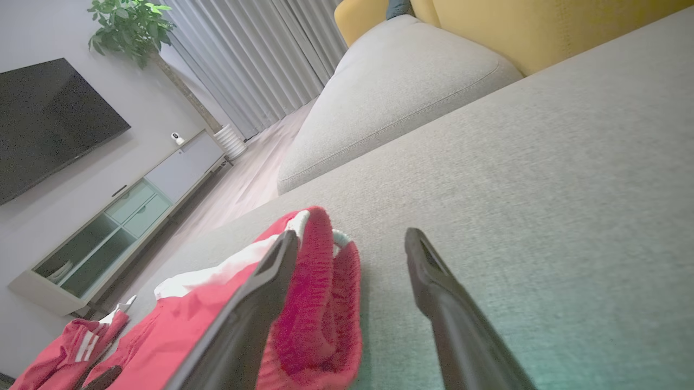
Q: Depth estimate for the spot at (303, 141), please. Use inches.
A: 25.9 inches.
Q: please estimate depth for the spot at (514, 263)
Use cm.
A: 13.4 centimeters.
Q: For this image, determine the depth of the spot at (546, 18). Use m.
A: 0.367 meters.
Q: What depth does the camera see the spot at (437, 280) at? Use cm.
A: 7.9 centimeters.
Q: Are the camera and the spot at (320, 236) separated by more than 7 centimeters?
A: Yes.
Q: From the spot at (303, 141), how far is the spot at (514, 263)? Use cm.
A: 59.7 centimeters.
